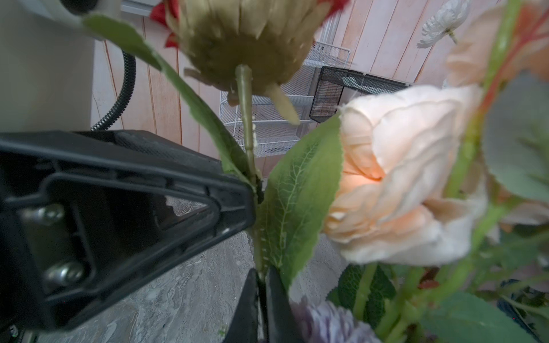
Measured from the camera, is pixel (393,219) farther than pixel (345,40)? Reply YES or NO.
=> NO
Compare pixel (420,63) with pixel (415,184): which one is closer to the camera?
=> Pixel (415,184)
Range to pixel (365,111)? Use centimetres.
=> 7 cm
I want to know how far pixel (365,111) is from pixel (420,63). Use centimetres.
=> 55 cm
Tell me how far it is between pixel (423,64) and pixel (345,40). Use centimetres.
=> 24 cm
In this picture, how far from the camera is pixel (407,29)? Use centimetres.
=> 47 cm
